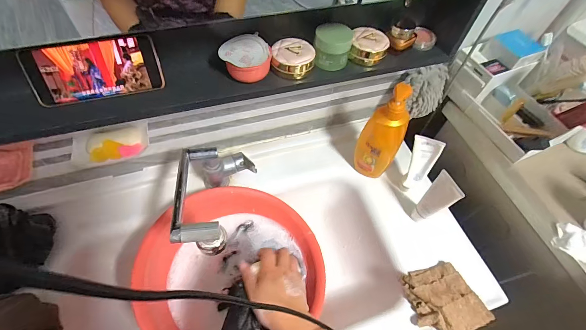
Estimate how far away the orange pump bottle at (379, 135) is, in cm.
62.6
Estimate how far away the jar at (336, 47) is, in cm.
48.9
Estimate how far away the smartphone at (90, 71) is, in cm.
42.0
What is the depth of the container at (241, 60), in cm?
47.3
